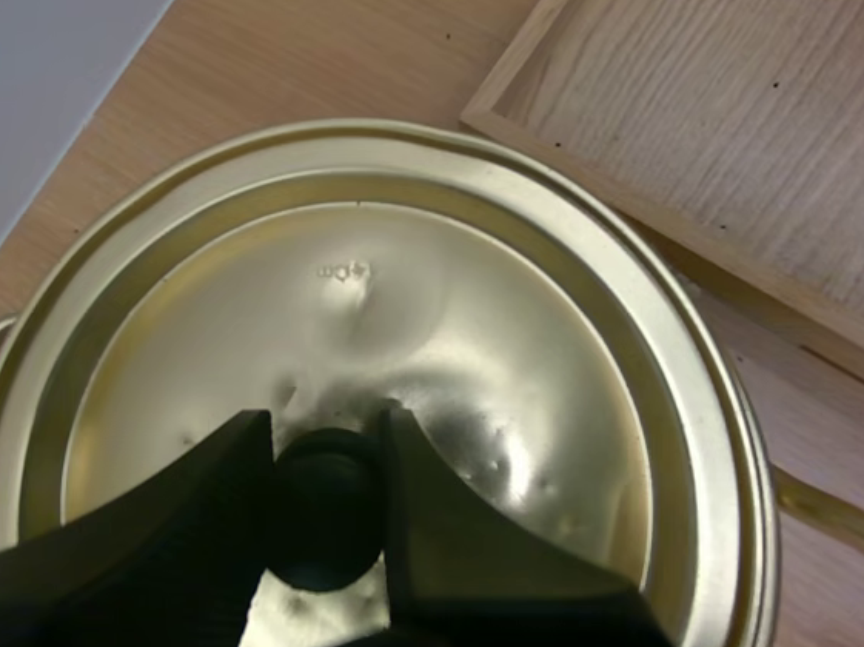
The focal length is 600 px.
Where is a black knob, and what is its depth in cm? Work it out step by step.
Pixel: (325, 521)
Edges: (324, 429), (324, 592)
Size in the image = 592 - 429 = 163 px
Physical size: about 3.1 cm
Depth = focal length * physical size / size in the image = 600 * 3.1 / 163 = 11.4 cm
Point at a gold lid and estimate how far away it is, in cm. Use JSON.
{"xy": [396, 304], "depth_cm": 14.0}
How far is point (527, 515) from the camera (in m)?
0.132
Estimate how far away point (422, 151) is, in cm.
13.6
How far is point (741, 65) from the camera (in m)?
0.199
